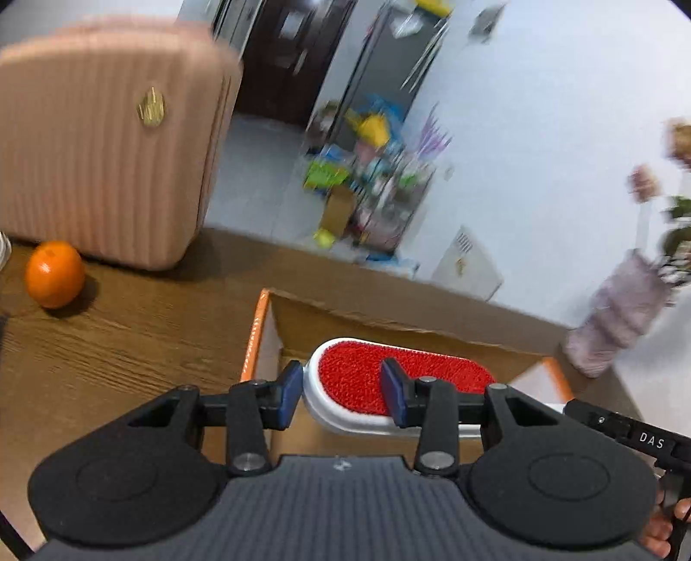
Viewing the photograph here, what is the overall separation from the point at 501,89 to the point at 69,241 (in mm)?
1733

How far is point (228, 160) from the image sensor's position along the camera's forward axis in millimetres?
2564

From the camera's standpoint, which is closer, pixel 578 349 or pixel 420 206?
pixel 578 349

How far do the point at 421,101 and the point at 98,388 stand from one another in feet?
8.872

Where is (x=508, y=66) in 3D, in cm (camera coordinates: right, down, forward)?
(82.7, -112.2, 118.4)

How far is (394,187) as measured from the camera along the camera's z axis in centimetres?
186.8

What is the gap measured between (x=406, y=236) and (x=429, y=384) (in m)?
1.966

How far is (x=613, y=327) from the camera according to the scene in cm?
41.1

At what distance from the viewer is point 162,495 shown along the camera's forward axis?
43mm

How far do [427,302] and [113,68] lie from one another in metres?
0.463

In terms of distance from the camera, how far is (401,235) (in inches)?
81.01

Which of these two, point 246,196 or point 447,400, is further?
point 246,196

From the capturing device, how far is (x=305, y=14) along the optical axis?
3.033 m

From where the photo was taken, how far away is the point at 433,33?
2001 mm

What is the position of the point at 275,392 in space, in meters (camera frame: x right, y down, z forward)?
(-0.023, 0.035, 0.102)

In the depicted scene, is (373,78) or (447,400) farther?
(373,78)

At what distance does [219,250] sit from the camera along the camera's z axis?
14.77 inches

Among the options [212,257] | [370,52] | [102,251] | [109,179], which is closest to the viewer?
[109,179]

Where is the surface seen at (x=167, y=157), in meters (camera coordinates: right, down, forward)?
(-0.143, -0.106, 0.218)

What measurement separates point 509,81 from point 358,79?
4.959 feet

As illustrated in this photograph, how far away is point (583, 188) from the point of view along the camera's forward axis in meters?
0.770

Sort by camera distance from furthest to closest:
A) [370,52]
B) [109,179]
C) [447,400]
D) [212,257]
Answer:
1. [370,52]
2. [212,257]
3. [109,179]
4. [447,400]

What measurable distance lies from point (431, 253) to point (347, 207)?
644 millimetres
